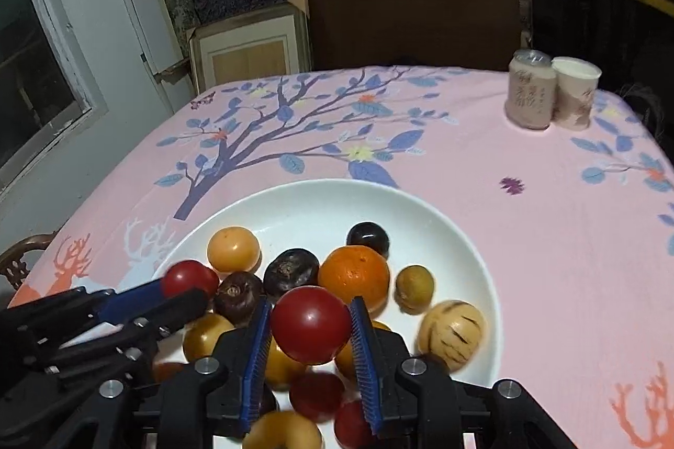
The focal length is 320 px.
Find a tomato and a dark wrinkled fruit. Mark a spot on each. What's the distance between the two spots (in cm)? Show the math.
Tomato: pixel (310, 322), depth ≈ 10.9 cm
Dark wrinkled fruit: pixel (293, 268), depth ≈ 22.7 cm
Gap across the image ≈ 1.3 cm
Depth gap = 22.7 − 10.9 = 11.8 cm
Total distance = √(gap across the image² + depth gap²) = √(1.3² + 11.8²) = 11.9 cm
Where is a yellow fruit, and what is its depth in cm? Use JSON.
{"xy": [284, 445], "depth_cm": 13.5}
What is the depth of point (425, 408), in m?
0.063
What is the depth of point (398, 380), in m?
0.076
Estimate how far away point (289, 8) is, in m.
1.092
